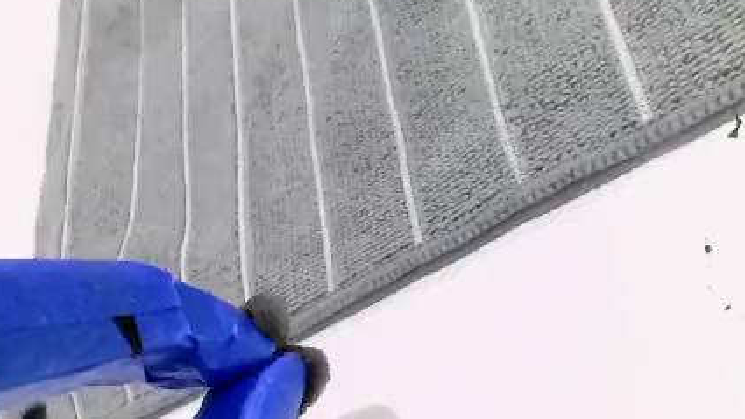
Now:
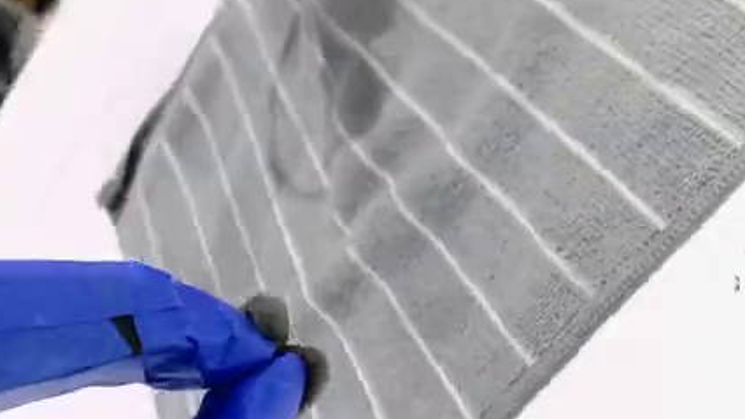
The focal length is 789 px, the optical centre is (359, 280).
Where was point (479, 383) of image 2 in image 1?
[355, 244]
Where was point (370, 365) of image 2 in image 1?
[255, 187]
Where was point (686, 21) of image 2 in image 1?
out of view
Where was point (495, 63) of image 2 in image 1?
out of view
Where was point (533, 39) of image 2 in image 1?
out of view
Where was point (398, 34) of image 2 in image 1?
out of view
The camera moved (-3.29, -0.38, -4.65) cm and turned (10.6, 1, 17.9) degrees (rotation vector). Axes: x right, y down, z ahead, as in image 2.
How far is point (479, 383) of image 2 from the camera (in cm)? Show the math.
In image 1: (355, 244)
Lens distortion: small
With the camera's turn undone = (355, 244) rotated by (-10.6, -1, -17.9) degrees = (353, 394)
Parallax in x = 353 − 479 = -126 px
Pixels from centre = 353 − 359 = -6 px
Depth = (focal length × move right − pixels from centre × move ahead) / parallax = (789 × (-3.29) − (-6) × (-4.65)) / (-126) = (-2595.81 − 27.9) / (-126) = -2623.71 / (-126) = 20.8 cm
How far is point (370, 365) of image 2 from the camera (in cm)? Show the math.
In image 1: (255, 187)
Lens distortion: small
With the camera's turn undone = (255, 187) rotated by (-10.6, -1, -17.9) degrees = (240, 370)
Parallax in x = 240 − 370 = -130 px
Pixels from centre = 240 − 359 = -119 px
Depth = (focal length × move right − pixels from centre × move ahead) / parallax = (789 × (-3.29) − (-119) × (-4.65)) / (-130) = (-2595.81 − 553.35) / (-130) = -3149.16 / (-130) = 24.2 cm
